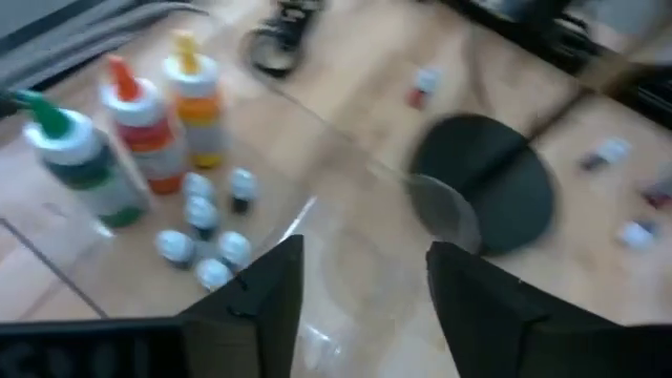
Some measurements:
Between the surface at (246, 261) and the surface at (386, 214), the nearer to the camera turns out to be the surface at (246, 261).
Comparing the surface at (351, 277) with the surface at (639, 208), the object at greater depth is the surface at (639, 208).
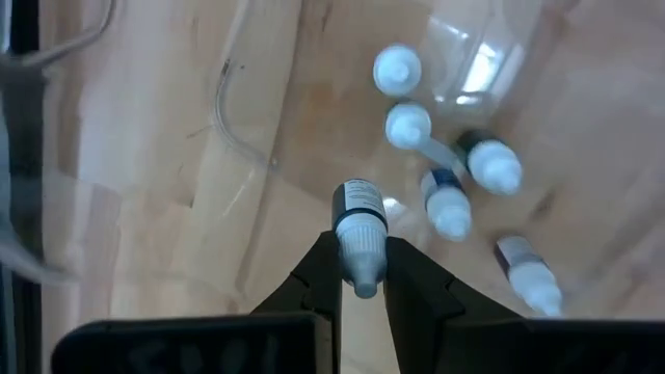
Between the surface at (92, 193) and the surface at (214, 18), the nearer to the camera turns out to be the surface at (214, 18).
